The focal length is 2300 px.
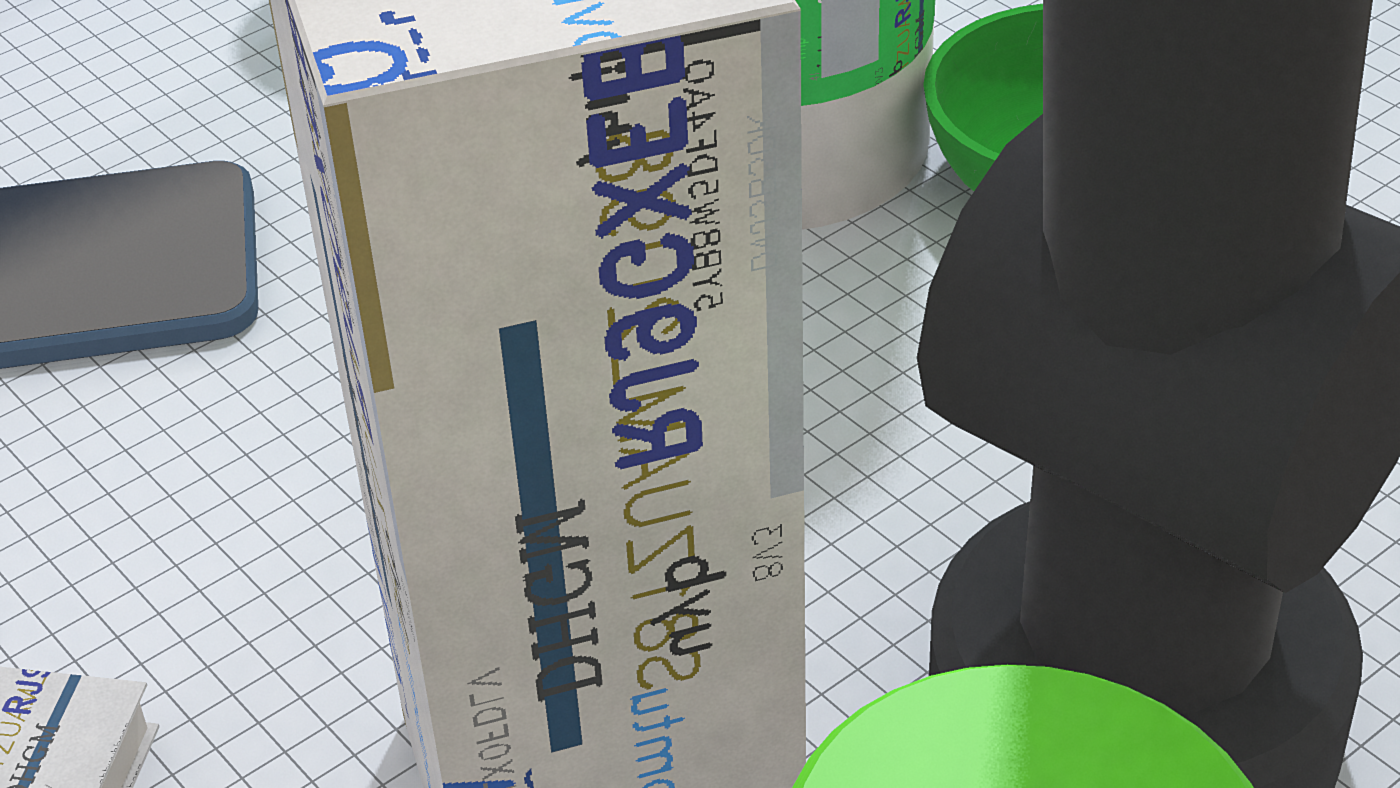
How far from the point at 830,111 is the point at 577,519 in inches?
9.62

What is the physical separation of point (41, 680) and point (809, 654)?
0.16 m

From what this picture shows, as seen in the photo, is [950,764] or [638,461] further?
[638,461]

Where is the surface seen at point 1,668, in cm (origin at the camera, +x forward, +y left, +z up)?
(48.9, 14.8, -5.8)

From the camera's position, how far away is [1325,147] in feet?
1.16

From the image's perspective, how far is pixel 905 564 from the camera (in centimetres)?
52.2

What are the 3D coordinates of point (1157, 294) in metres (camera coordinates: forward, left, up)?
(0.371, -0.074, 0.016)

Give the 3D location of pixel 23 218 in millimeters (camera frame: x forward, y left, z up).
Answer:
(617, 182, 47)

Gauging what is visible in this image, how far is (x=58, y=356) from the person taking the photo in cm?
58.3

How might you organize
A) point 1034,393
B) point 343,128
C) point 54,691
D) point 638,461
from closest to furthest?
point 343,128
point 638,461
point 1034,393
point 54,691

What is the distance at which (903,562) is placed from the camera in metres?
0.52

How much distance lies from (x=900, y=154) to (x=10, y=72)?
270mm

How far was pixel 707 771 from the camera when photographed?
0.42m

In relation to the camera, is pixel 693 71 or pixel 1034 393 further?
pixel 1034 393

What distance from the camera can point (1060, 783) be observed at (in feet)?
1.06

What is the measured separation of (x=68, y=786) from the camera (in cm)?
46.4

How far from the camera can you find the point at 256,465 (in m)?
0.55

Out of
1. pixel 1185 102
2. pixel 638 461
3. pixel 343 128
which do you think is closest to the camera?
pixel 343 128

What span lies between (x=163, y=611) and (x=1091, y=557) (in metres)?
0.22

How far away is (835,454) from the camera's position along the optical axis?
21.64 inches

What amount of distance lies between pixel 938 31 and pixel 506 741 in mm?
345

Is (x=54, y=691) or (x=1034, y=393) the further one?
(x=54, y=691)

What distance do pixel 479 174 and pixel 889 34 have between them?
0.28m
